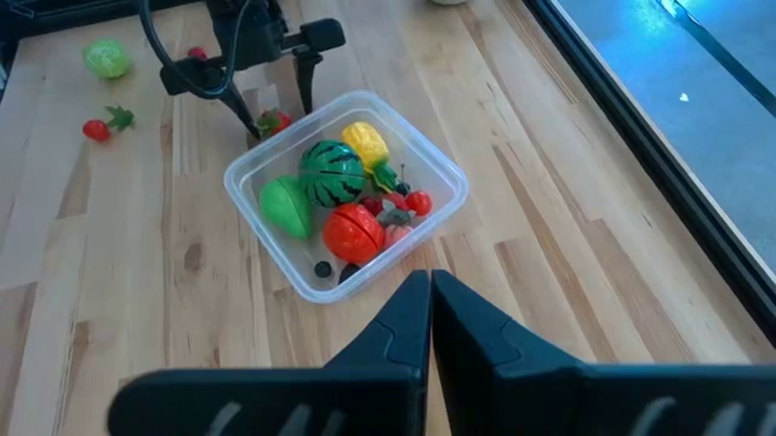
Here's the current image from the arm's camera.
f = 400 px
Input: Which of the green ball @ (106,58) or the green pear-like fruit @ (284,204) would come nearer the other if slid leftward in the camera's view?
Output: The green pear-like fruit.
Input: Would pushing the green ball to the left, as seen from the camera, move it toward the striped green melon?
Output: No.
